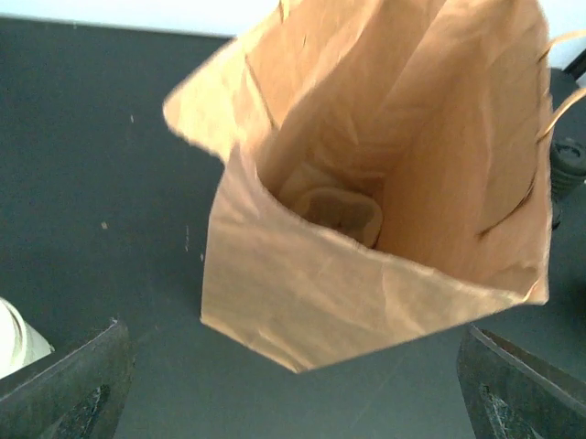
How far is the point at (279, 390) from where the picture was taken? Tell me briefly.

The point at (279, 390) sits 37.1cm from the camera.

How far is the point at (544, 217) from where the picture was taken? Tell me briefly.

The point at (544, 217) sits 15.0cm from the camera.

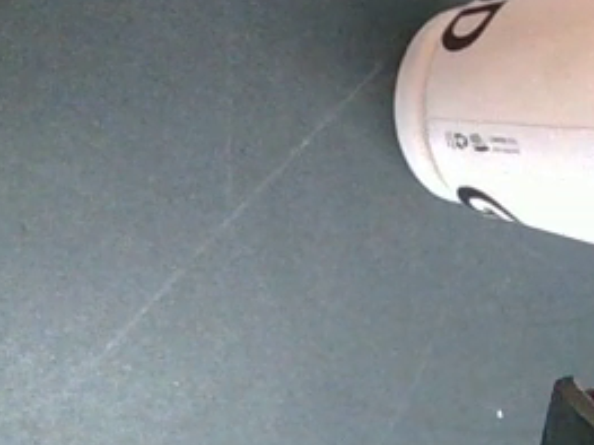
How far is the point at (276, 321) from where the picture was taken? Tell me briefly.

The point at (276, 321) sits 24.5cm from the camera.

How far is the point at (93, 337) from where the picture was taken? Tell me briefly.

The point at (93, 337) sits 21.1cm from the camera.

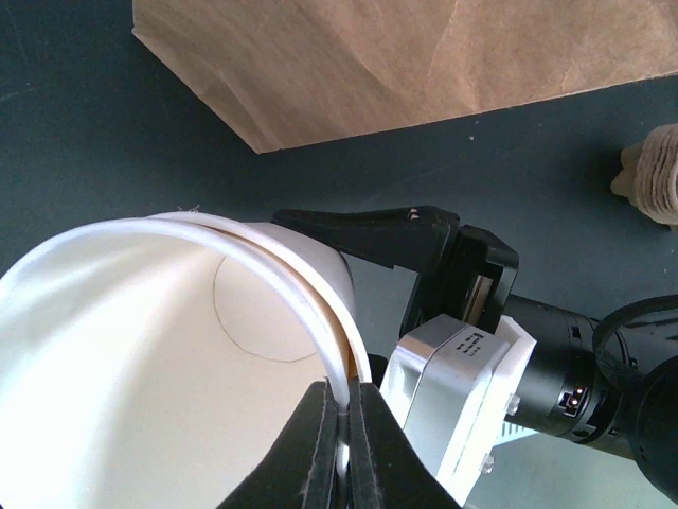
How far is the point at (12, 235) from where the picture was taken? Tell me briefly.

The point at (12, 235) sits 27.6cm from the camera.

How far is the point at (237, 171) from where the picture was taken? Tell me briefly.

The point at (237, 171) sits 33.3cm from the camera.

